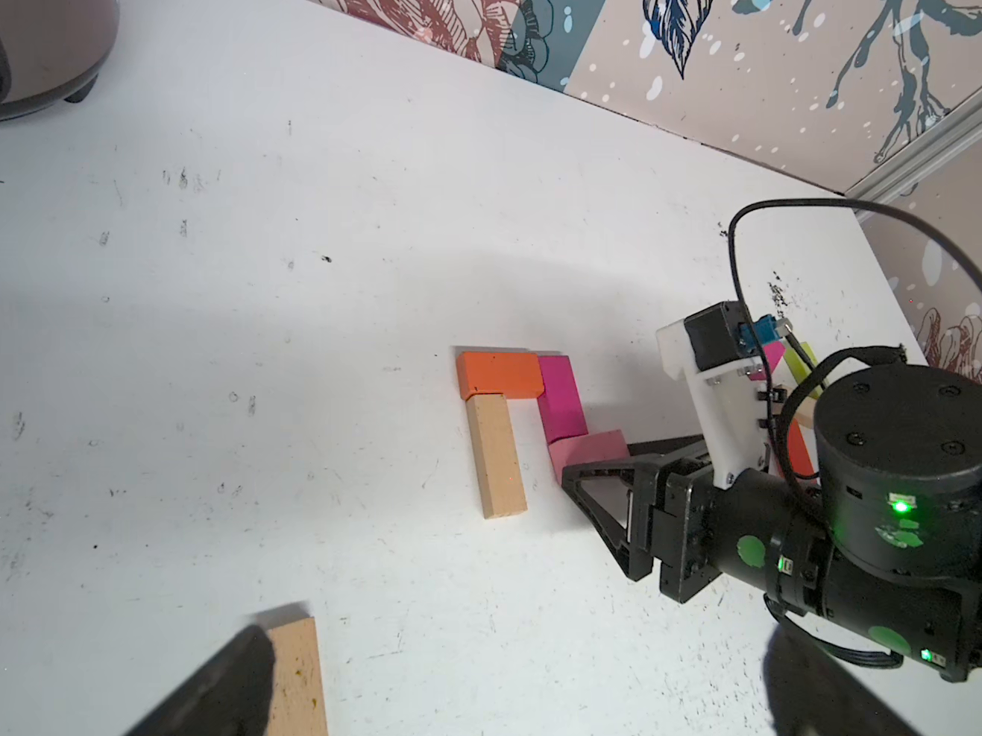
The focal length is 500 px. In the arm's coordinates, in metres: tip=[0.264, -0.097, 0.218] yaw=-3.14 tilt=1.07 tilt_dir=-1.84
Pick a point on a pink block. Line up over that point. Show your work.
Pink block: at (561, 413)
Spot straight below the gripper: (334, 668)
Offset right in the picture ≈ 0.127 m
Offset up in the picture ≈ 0.151 m
Picture right, in the arm's axes = (cos(yaw), sin(yaw)) = (cos(-3.14), sin(-3.14)) = (-1.000, -0.002)
Picture up, in the arm's axes = (-sin(yaw), cos(yaw)) = (0.002, -1.000)
Move = offset right × picture right + offset up × picture up = 0.127 × (-1.000, -0.002) + 0.151 × (0.002, -1.000) = (-0.127, -0.151) m
Goal = tip + move = (0.264, -0.097) + (-0.127, -0.151) = (0.137, -0.248) m
Length of the move = √((-0.127)² + (-0.151)²) = 0.197 m
Already lined up (within 0.02 m)? 0.197 ≥ 0.02, so no
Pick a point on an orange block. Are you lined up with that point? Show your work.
Orange block: at (491, 372)
Spot straight below the gripper: (334, 668)
Offset right in the picture ≈ 0.071 m
Offset up in the picture ≈ 0.168 m
Picture right, in the arm's axes = (cos(yaw), sin(yaw)) = (cos(-3.14), sin(-3.14)) = (-1.000, -0.002)
Picture up, in the arm's axes = (-sin(yaw), cos(yaw)) = (0.002, -1.000)
Move = offset right × picture right + offset up × picture up = 0.071 × (-1.000, -0.002) + 0.168 × (0.002, -1.000) = (-0.071, -0.168) m
Goal = tip + move = (0.264, -0.097) + (-0.071, -0.168) = (0.193, -0.265) m
Length of the move = √((-0.071)² + (-0.168)²) = 0.182 m
Lined up (within 0.02 m)? 0.182 ≥ 0.02, so no
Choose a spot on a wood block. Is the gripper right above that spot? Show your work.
Wood block: at (491, 431)
Spot straight below the gripper: (334, 668)
Offset right in the picture ≈ 0.074 m
Offset up in the picture ≈ 0.128 m
Picture right, in the arm's axes = (cos(yaw), sin(yaw)) = (cos(-3.14), sin(-3.14)) = (-1.000, -0.002)
Picture up, in the arm's axes = (-sin(yaw), cos(yaw)) = (0.002, -1.000)
Move = offset right × picture right + offset up × picture up = 0.074 × (-1.000, -0.002) + 0.128 × (0.002, -1.000) = (-0.074, -0.128) m
Goal = tip + move = (0.264, -0.097) + (-0.074, -0.128) = (0.190, -0.225) m
Length of the move = √((-0.074)² + (-0.128)²) = 0.148 m
Lined up (within 0.02 m)? 0.148 ≥ 0.02, so no
